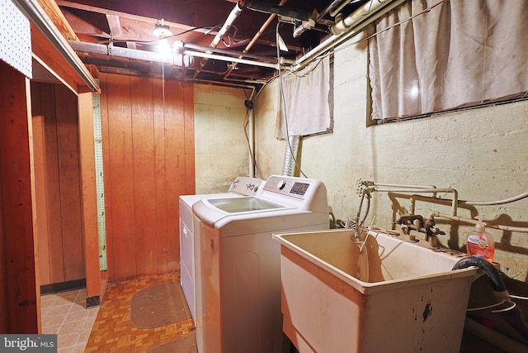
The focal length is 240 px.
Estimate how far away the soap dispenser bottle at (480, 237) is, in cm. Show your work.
Edge pixels: (480, 216), (480, 258)
Real span ≈ 15.8 cm
Span in pixels = 258 − 216 = 42 px
Distance from the camera = focal length × real span / span in pixels = 240 × 15.8 / 42 = 90.3 cm
